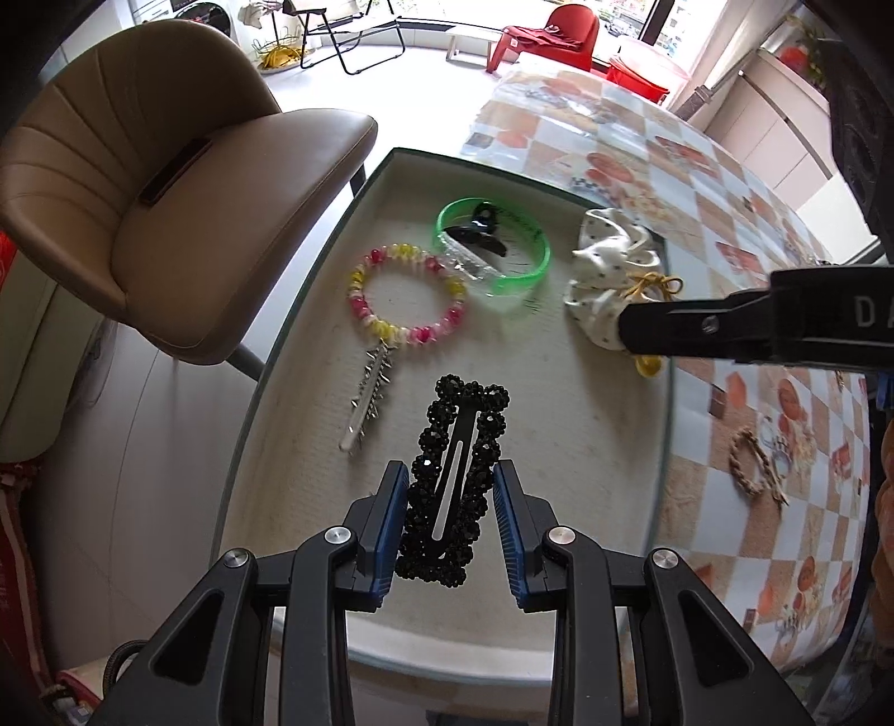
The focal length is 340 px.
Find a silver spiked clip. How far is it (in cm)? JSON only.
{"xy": [370, 391], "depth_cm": 17.6}
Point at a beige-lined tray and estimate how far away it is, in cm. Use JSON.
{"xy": [585, 424], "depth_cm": 18.9}
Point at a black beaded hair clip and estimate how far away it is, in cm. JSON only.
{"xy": [429, 555], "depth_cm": 11.4}
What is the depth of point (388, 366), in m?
0.184
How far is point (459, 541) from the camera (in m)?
0.115
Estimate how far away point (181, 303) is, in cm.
31.9
